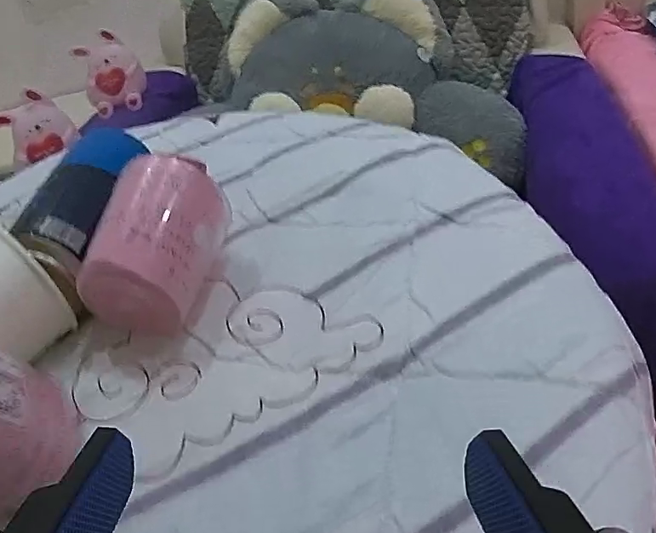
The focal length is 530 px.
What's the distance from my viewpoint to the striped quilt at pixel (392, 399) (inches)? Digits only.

7.9

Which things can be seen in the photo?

Pink containers, a dark can with a blue top, a white cup, pink pig figures, a grey plush toy, purple fabric and two gripper jaws.

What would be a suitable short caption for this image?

Containers and plush toys around striped fabric

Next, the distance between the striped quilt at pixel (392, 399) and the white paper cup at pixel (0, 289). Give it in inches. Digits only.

7.3

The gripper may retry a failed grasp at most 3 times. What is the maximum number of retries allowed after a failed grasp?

3 times

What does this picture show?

A gripper's two jaws reach over a white surface with grey stripes and a cloud drawing, with pink and dark containers on the left and plush toys behind.

